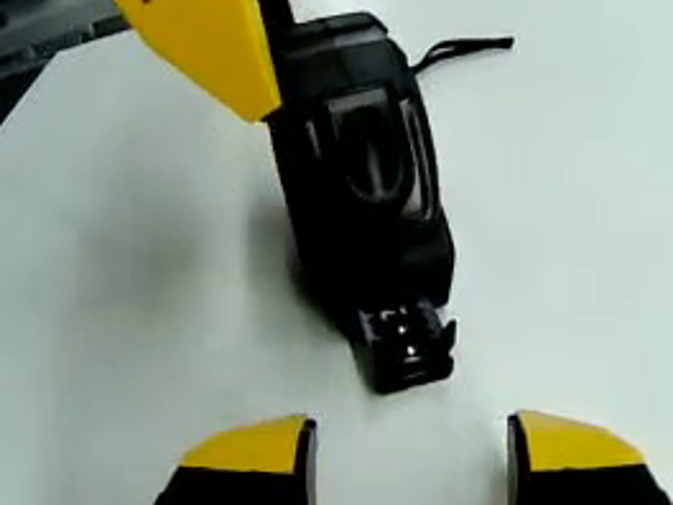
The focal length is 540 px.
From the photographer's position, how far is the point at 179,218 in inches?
9.61

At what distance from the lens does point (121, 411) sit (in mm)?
171

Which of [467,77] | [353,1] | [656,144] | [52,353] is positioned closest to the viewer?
[52,353]

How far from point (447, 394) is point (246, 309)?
80 mm

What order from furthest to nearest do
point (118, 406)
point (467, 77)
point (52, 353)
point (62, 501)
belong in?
point (467, 77) > point (52, 353) > point (118, 406) > point (62, 501)

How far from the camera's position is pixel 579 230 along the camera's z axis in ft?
0.65

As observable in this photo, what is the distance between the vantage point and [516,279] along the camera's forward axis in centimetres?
18.7

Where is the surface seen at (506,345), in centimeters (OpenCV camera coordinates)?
(5.4, 3.1, 16.7)

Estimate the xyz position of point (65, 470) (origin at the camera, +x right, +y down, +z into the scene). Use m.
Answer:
(-0.092, 0.076, 0.155)

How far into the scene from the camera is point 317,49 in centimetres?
15.4

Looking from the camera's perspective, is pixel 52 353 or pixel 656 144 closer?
pixel 52 353

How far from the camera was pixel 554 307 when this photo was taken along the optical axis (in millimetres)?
174

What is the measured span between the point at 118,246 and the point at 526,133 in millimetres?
205

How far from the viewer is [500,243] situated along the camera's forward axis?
0.20 metres

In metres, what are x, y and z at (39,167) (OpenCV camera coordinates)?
(-0.192, -0.046, 0.305)

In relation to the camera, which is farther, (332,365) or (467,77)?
(467,77)

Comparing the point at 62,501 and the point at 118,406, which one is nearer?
the point at 62,501

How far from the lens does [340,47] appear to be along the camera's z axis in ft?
0.51

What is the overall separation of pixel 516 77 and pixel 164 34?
246 mm

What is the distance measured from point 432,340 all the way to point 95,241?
0.17 m

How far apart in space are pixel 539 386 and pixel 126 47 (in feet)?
1.48

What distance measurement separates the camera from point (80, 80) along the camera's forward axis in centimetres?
40.5

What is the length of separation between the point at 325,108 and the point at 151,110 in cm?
22.7
